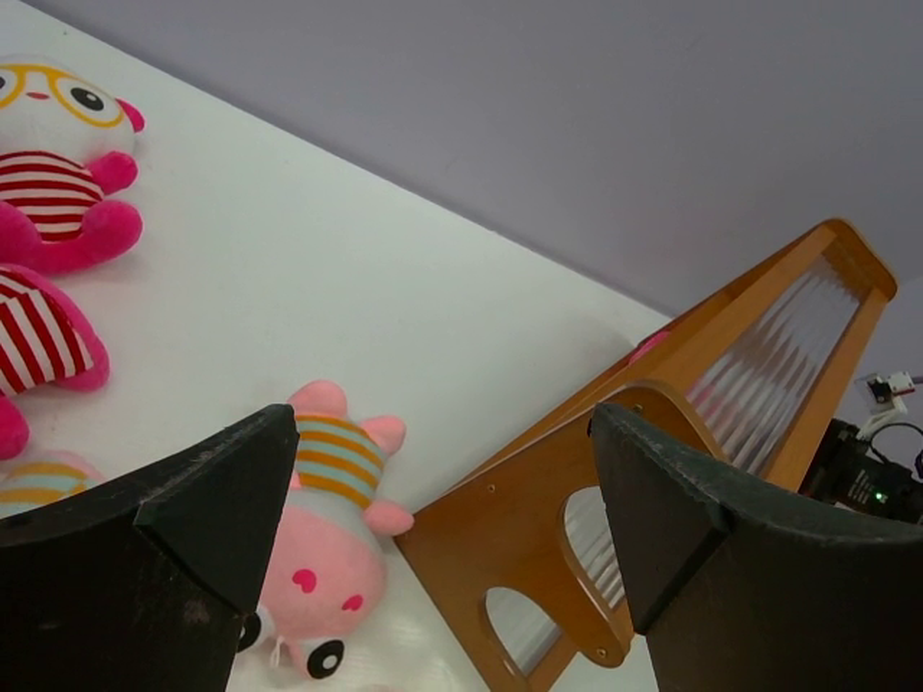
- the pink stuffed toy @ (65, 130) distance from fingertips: 450 mm
